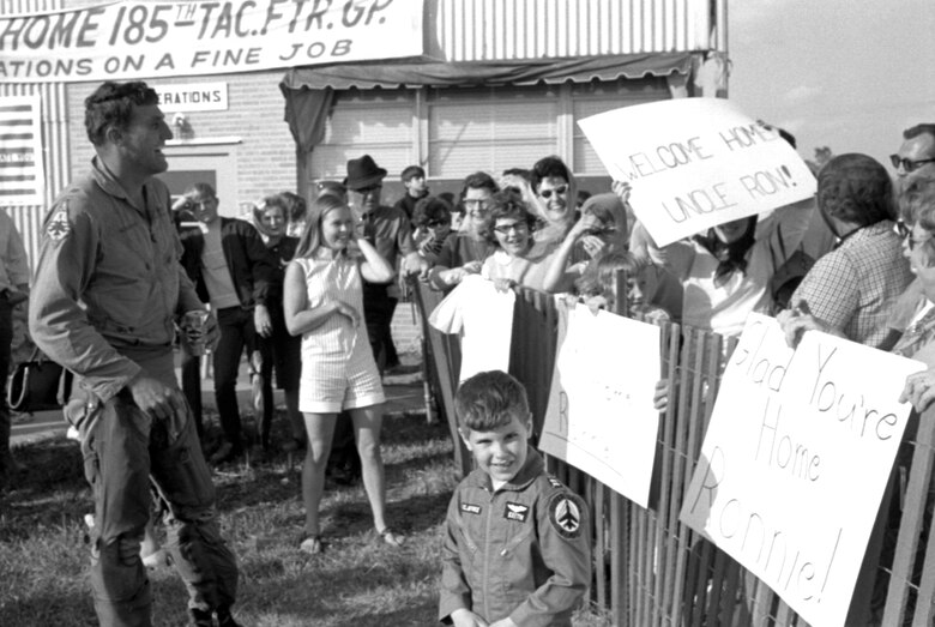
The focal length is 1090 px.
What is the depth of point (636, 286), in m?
4.234
